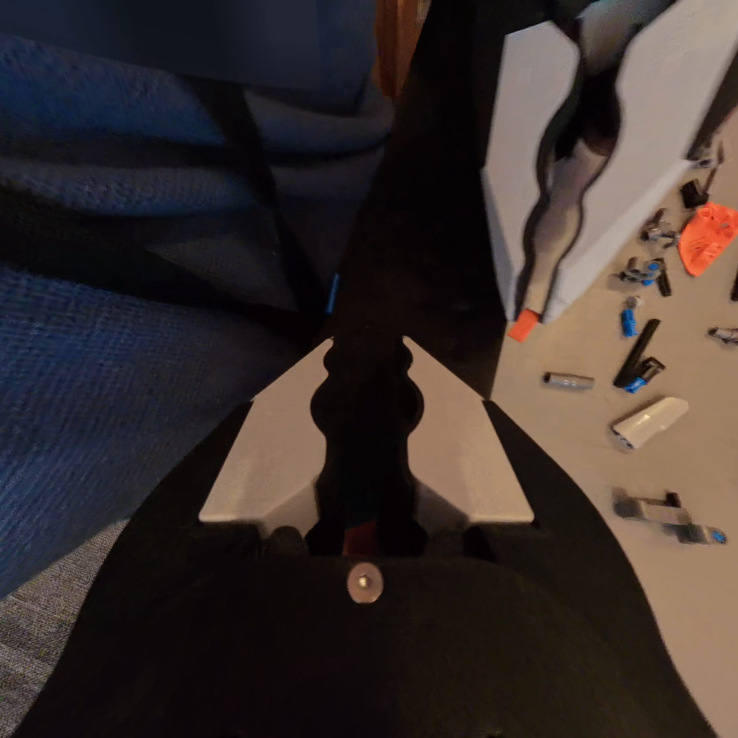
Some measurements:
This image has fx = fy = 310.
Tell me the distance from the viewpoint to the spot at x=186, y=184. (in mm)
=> Roughly 94 millimetres.
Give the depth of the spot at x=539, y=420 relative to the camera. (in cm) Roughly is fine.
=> Approximately 18 centimetres.
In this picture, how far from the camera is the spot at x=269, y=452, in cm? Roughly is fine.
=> It's roughly 8 centimetres from the lens.
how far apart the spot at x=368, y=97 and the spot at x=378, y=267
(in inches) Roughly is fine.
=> That's roughly 3 inches.
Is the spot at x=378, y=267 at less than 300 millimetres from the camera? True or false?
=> True.
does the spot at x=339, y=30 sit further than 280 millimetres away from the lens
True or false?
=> False.
